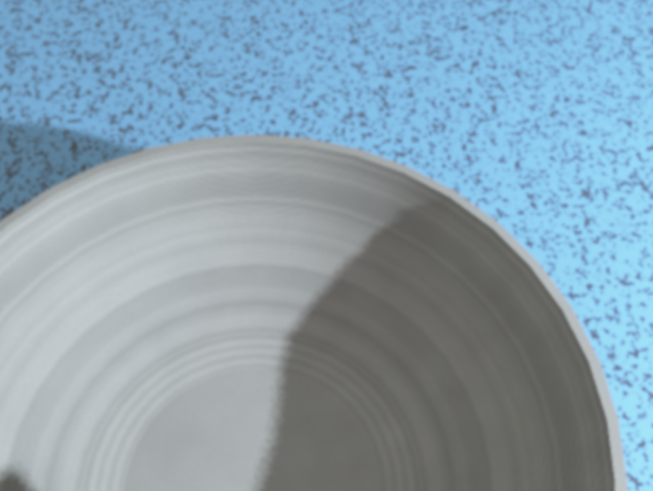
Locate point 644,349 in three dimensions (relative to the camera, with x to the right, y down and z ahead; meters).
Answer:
(0.114, 0.037, 0.278)

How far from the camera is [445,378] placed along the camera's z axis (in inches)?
9.83

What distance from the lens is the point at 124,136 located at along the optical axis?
1.081 ft

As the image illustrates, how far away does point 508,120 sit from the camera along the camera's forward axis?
340 mm

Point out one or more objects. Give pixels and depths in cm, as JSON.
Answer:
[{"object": "bowl", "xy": [241, 420], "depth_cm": 25.5}]

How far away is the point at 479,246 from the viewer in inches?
9.39

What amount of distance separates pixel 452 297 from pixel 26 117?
203 mm

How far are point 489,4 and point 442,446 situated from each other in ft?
0.76

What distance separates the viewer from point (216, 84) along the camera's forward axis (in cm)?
34.8

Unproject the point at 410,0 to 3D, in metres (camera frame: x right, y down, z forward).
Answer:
(0.041, -0.120, 0.383)

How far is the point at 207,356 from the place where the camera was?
0.27 m

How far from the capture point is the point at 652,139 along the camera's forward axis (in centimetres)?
33.5

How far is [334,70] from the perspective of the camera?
35.5 centimetres
